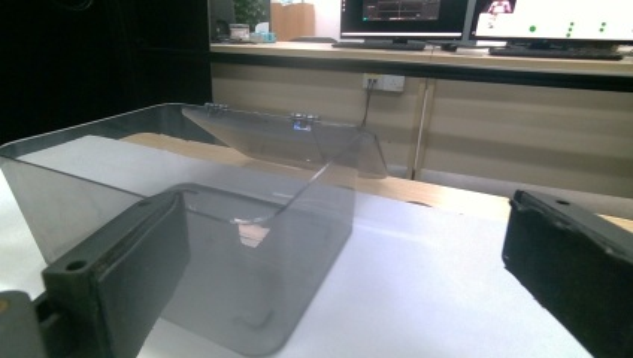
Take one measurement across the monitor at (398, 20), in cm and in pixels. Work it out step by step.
Physical span ≈ 60.0 cm
Edge pixels: (341, 20), (465, 20)
Span in pixels = 465 - 341 = 124 px
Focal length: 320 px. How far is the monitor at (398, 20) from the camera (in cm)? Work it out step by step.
Depth = focal length * physical span / span in pixels = 320 * 60.0 / 124 = 154.8 cm
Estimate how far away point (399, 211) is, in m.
0.347
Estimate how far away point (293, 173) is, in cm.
34.0
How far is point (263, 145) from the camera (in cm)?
33.8
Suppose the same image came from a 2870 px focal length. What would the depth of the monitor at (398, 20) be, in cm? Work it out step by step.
Depth = focal length * physical span / span in pixels = 2870 * 60.0 / 124 = 1388.7 cm
